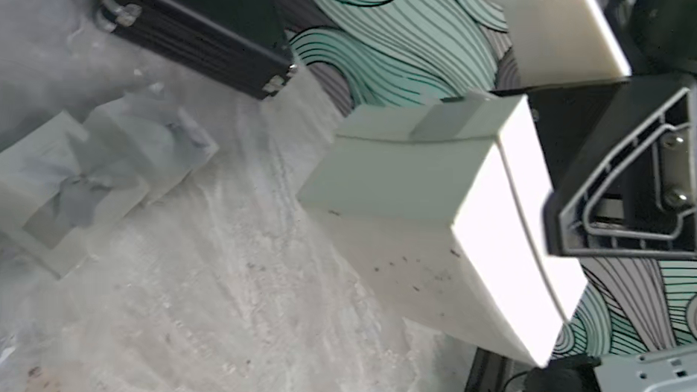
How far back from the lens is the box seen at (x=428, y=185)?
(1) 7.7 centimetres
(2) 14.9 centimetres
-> (2)
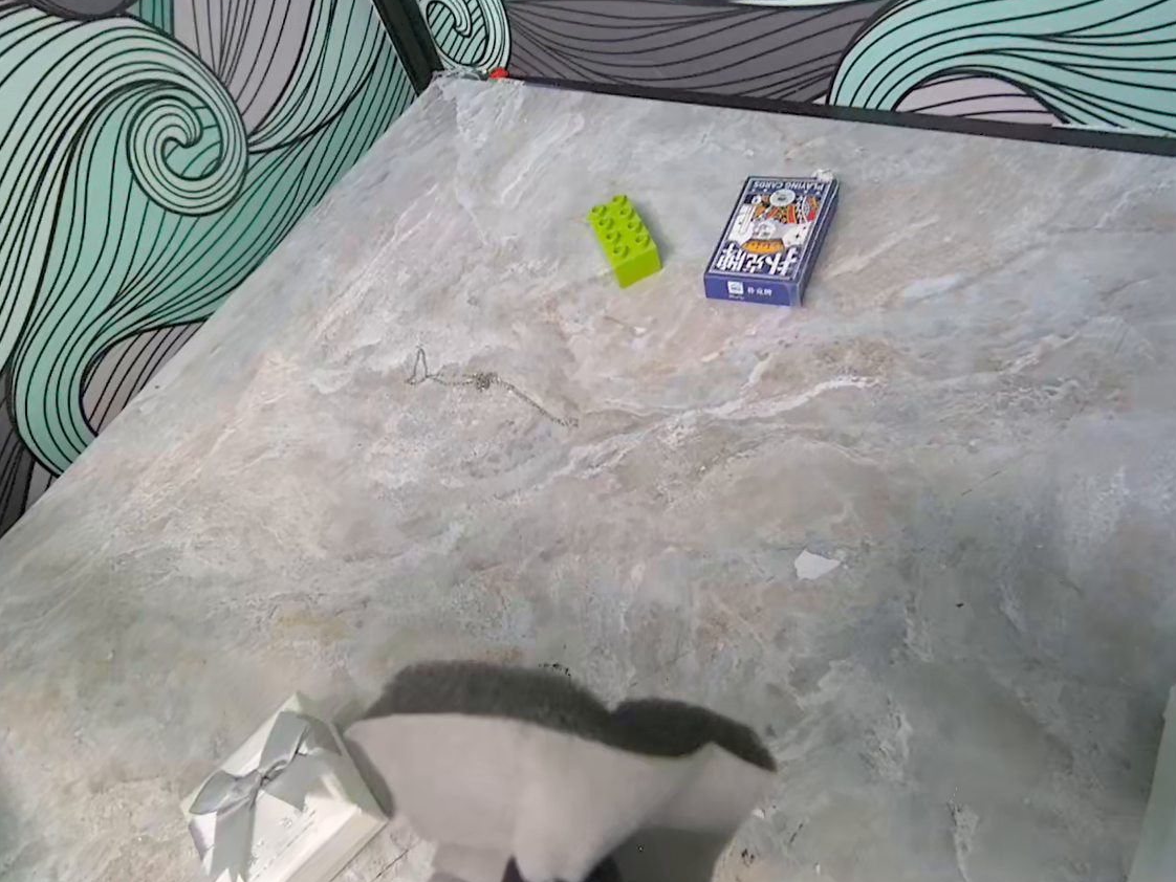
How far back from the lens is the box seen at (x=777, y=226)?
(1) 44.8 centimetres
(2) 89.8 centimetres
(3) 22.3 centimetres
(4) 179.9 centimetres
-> (1)
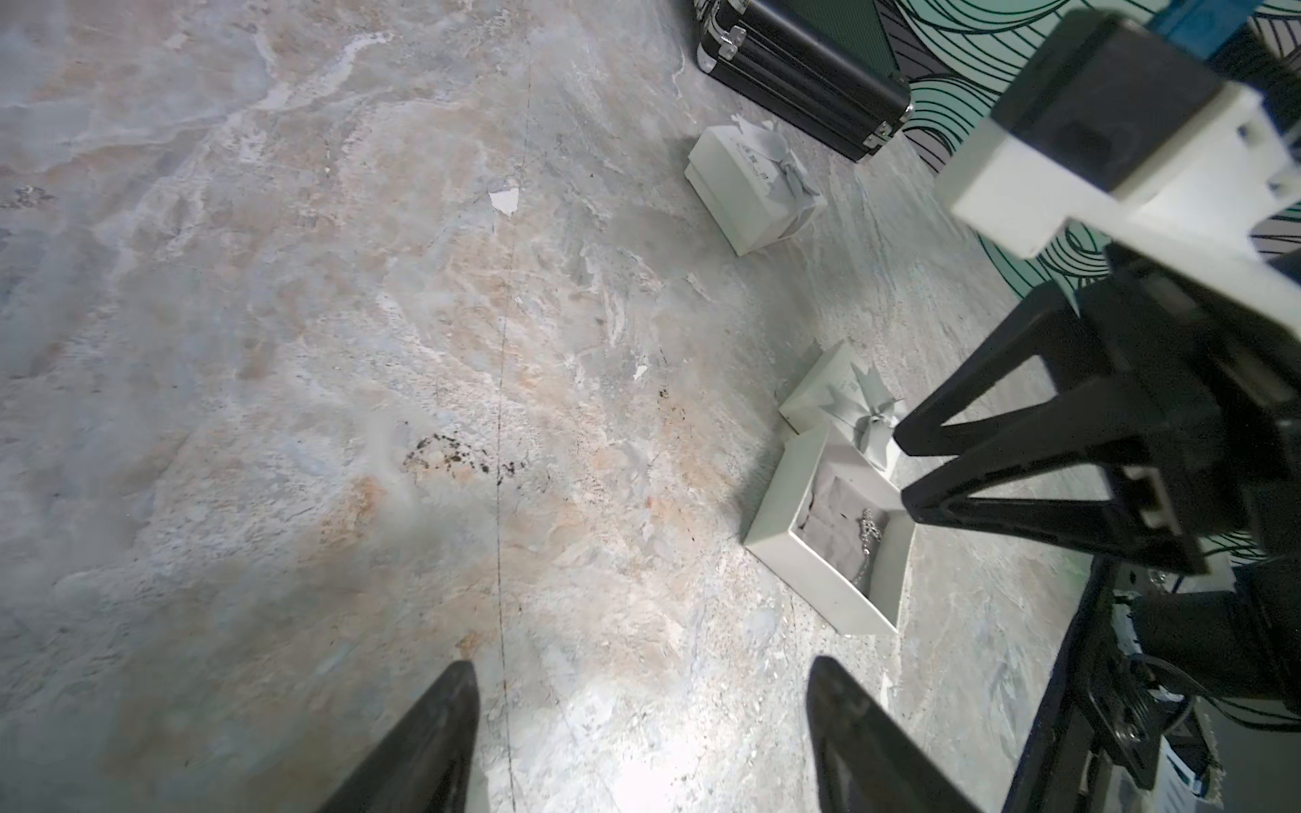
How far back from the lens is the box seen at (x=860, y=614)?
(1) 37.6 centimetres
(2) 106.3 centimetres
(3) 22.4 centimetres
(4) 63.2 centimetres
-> (3)
